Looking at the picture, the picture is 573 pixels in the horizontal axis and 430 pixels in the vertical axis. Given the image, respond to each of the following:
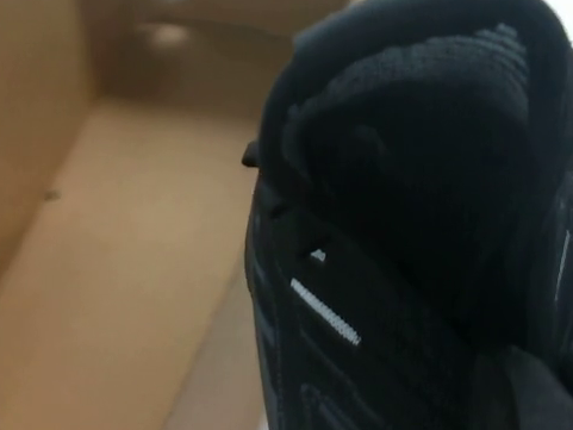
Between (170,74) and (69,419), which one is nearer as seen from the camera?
(69,419)

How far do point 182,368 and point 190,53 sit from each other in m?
0.225

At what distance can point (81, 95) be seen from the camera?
1.650 ft

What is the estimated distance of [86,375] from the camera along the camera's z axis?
428 mm

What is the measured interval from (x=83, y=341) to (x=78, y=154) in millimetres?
137

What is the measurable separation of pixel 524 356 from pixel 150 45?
46.3 centimetres

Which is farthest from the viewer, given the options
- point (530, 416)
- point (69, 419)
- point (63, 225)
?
point (63, 225)

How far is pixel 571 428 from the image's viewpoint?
0.268ft

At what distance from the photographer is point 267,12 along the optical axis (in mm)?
480

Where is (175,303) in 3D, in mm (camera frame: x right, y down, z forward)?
(-67, 53, 432)

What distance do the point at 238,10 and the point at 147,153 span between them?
0.113 metres

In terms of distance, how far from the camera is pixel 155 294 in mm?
439

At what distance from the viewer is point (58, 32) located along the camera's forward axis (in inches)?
18.47

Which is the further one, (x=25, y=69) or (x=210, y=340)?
(x=25, y=69)

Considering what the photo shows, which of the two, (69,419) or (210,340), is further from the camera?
(69,419)

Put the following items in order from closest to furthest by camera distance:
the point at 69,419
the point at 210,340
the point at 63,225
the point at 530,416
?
the point at 530,416 < the point at 210,340 < the point at 69,419 < the point at 63,225

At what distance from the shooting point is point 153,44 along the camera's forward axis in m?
0.524

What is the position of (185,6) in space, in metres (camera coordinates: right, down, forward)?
(-0.070, -0.144, 0.508)

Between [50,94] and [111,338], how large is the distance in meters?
0.167

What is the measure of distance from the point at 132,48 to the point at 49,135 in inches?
3.67

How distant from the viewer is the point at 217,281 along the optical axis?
431 millimetres

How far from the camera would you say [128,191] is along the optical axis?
0.478 metres

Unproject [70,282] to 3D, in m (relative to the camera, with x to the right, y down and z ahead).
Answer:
(-0.138, 0.044, 0.459)
